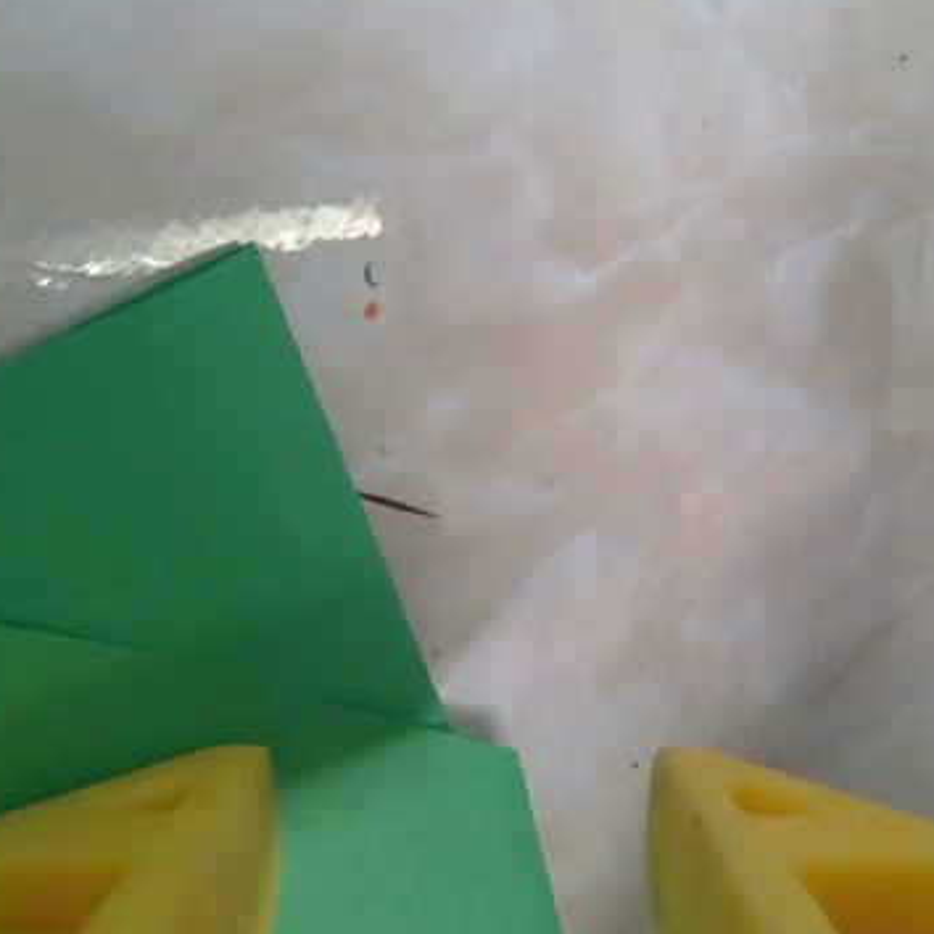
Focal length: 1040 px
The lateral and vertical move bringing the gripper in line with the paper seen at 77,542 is 30mm to the left and 28mm up.
